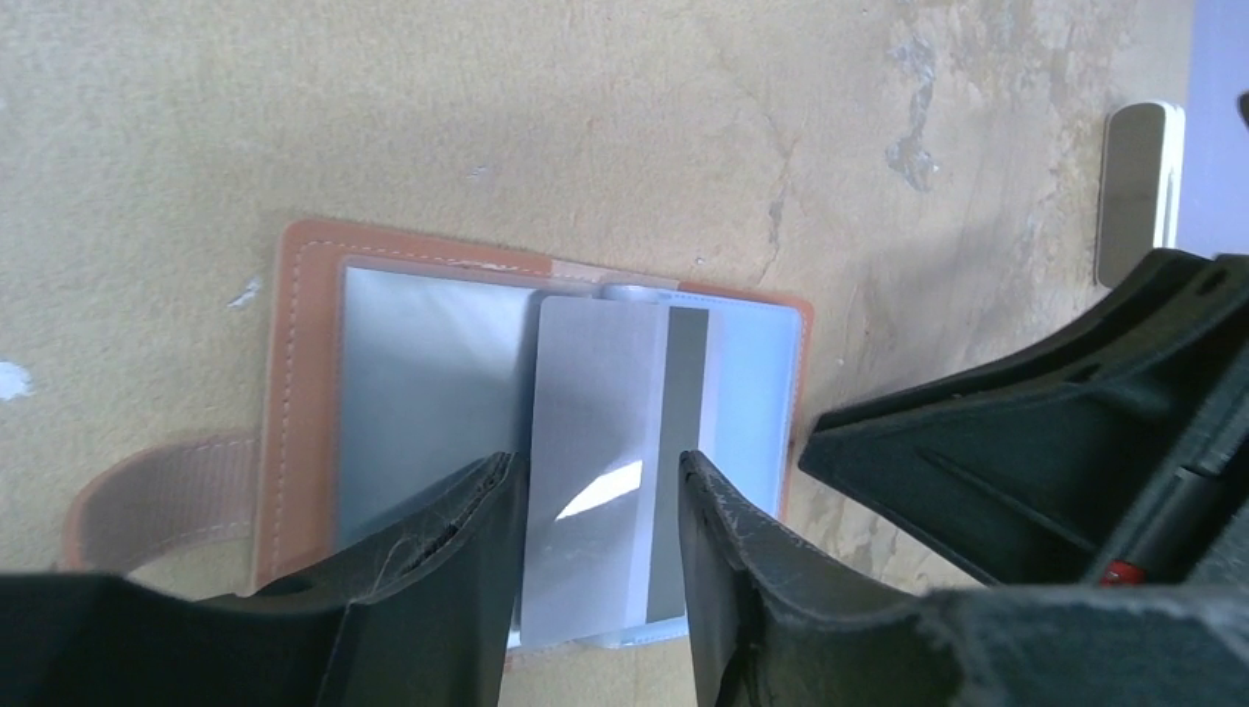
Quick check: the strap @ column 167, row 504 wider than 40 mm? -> No
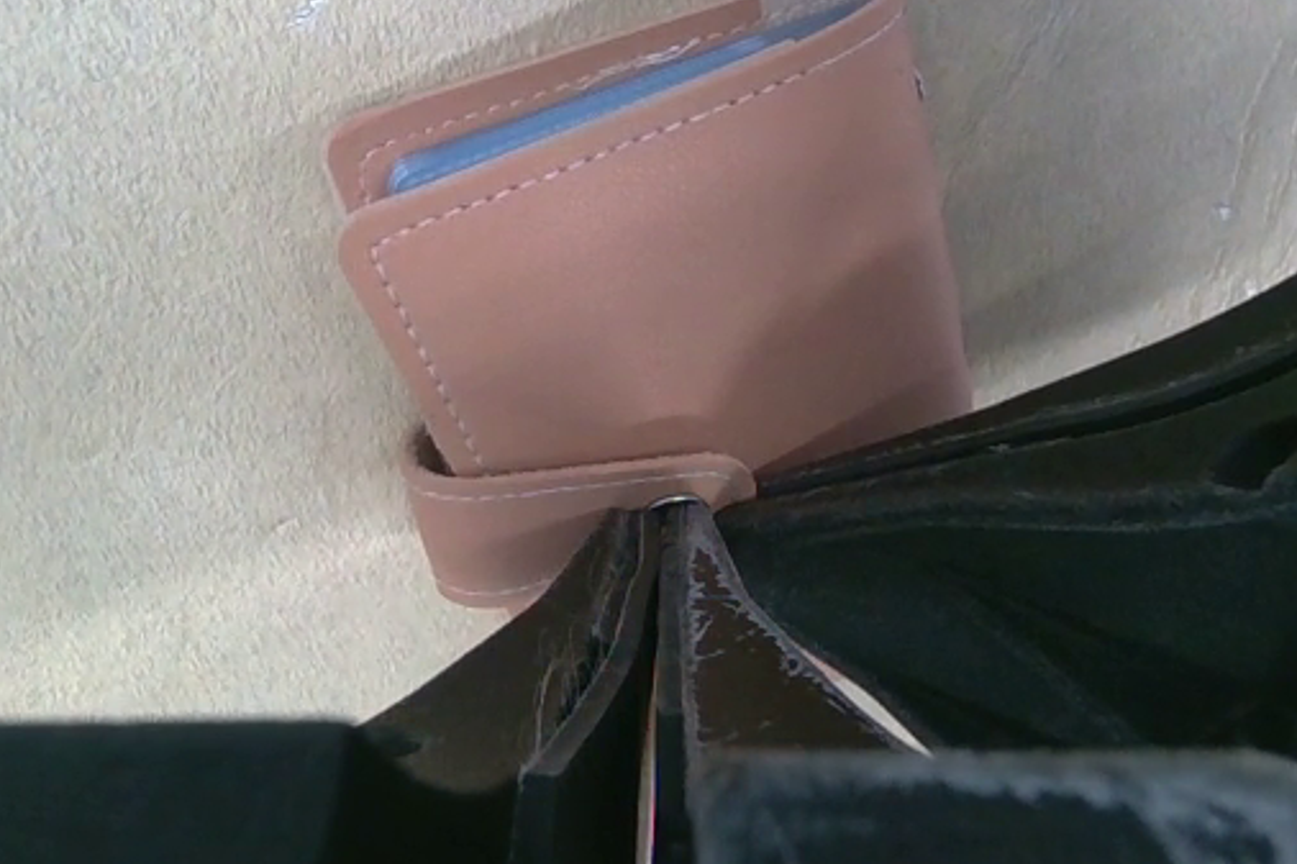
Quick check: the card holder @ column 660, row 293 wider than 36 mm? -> Yes
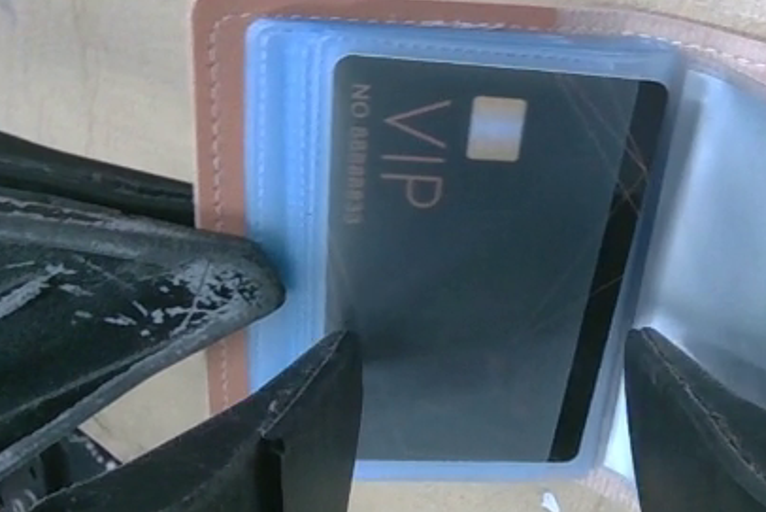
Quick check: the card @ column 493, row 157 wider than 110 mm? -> No
